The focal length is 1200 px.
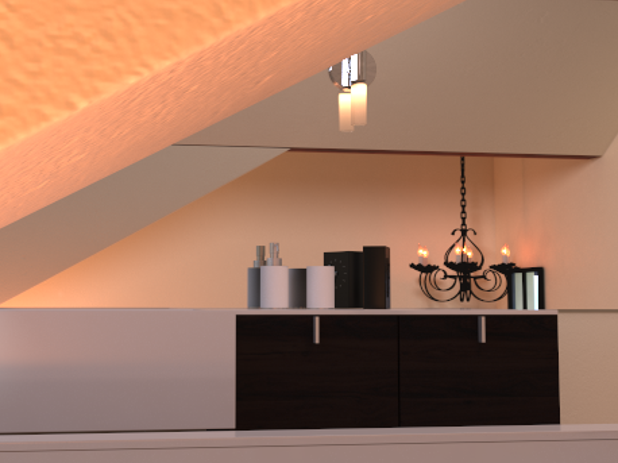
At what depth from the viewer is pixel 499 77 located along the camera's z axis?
3410mm

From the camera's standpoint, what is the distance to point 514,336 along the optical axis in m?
2.98

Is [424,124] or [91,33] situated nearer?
[91,33]

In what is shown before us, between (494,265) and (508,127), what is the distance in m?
0.39

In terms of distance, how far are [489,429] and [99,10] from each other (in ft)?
5.96

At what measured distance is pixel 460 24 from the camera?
3.40 meters

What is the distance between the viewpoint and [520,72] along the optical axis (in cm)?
343

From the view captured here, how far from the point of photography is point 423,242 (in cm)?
332

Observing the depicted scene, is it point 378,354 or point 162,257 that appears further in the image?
point 162,257

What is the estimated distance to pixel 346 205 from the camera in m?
3.27

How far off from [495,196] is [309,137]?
56 cm

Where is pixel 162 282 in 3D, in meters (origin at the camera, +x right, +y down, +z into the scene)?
(-0.39, 0.13, 3.15)

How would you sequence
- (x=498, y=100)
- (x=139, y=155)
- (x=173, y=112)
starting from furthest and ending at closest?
(x=498, y=100) → (x=139, y=155) → (x=173, y=112)

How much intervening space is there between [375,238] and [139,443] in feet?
4.95

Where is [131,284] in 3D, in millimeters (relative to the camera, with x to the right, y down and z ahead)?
(-466, 138, 3126)

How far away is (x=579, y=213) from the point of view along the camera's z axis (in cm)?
343

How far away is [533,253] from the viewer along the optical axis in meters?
3.39

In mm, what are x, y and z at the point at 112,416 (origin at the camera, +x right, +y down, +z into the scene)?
(-438, 412, 2663)

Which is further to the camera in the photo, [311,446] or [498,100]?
[498,100]

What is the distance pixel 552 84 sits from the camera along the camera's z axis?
136 inches

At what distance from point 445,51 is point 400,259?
0.61 meters

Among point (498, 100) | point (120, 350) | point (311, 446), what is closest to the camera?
point (311, 446)

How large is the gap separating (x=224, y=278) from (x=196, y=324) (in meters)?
0.48
